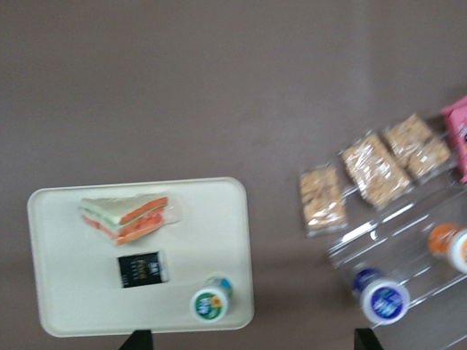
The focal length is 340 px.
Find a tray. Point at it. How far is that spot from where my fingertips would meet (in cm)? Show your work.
Where the fingertips would meet: at (256, 332), depth ≈ 15.5 cm
Tray: at (83, 298), depth ≈ 61.2 cm
Forward = object depth - fingertip depth = 61.2 - 15.5 = 45.7 cm
Right of the fingertips ≈ -34.1 cm
Down from the fingertips ≈ 9.9 cm
Straight-line distance = sqrt(forward^2 + right^2 + down^2) = sqrt(45.7^2 + (-34.1)^2 + 9.9^2) = 57.9 cm
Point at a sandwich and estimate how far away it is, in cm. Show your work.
Pixel: (125, 218)
Opposite edges: (85, 223), (163, 217)
Size in pixels = sqrt((163 - 85)^2 + (223 - 217)^2) = 78 px
Actual size ≈ 12.7 cm
Distance = focal length * actual size / size in pixels = 340 * 12.7 / 78 = 55.4 cm
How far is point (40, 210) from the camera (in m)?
0.60
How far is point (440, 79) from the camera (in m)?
0.57
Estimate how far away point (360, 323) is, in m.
0.61
